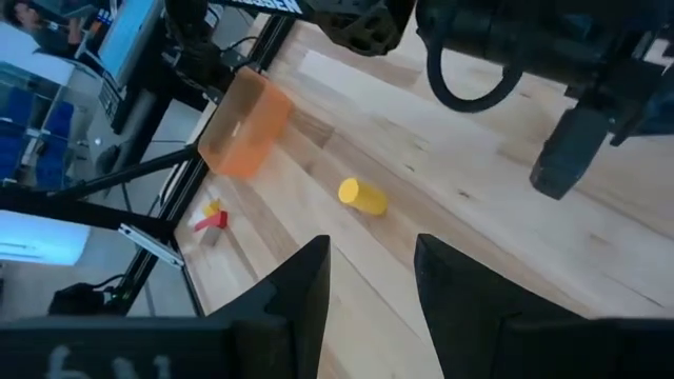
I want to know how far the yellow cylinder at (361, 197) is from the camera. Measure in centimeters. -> 38.3 centimeters
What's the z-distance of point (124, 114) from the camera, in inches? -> 42.5 inches
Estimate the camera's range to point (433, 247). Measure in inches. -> 3.7 inches
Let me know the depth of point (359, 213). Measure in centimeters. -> 44.5 centimeters
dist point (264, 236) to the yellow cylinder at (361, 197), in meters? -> 0.240 meters
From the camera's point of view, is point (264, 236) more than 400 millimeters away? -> yes
